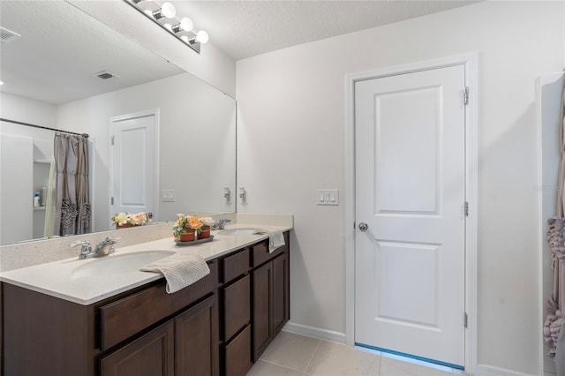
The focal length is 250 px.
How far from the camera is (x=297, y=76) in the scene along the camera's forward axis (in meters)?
2.11

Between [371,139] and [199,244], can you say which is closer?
[199,244]

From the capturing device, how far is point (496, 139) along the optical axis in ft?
5.16

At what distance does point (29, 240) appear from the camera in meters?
1.08

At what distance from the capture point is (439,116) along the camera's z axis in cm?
171

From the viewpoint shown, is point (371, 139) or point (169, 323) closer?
point (169, 323)

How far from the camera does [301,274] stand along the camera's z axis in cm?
209

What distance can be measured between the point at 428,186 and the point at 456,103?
573 millimetres

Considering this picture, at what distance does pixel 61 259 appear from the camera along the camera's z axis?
3.81 ft

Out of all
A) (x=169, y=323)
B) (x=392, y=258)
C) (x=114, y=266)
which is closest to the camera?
(x=169, y=323)

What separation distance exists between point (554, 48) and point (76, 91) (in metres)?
2.65

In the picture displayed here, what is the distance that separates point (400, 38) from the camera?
5.91 ft

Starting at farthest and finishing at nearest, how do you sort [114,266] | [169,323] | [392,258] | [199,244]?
[392,258] > [199,244] > [114,266] > [169,323]

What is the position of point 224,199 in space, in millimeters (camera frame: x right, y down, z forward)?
(-520, 107, 2252)

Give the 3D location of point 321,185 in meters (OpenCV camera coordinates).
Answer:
(0.32, -0.02, 2.02)

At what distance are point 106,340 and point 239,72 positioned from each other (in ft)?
7.20

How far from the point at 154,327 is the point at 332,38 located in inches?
86.2

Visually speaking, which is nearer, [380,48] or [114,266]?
[114,266]

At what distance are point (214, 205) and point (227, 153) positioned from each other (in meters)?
0.49

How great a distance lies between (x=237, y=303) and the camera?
1.44 meters

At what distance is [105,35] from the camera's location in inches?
52.6

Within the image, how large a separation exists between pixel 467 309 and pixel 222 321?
156 centimetres

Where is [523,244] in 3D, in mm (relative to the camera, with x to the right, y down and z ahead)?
(1465, 347, 1525)
